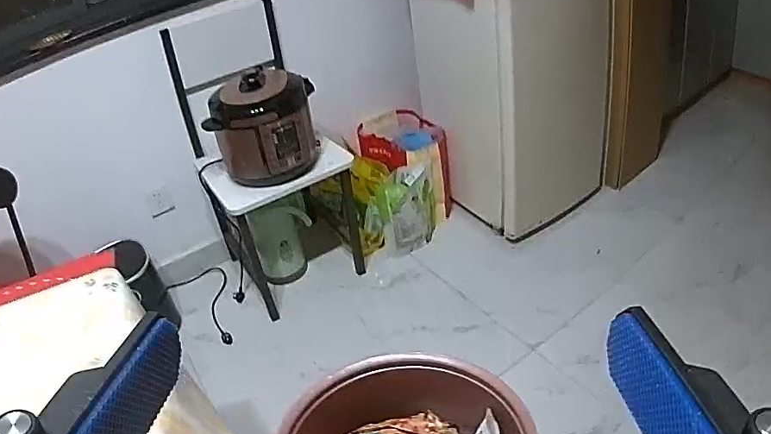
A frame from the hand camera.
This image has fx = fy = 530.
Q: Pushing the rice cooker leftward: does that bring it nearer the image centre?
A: no
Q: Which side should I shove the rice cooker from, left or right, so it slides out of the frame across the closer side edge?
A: right
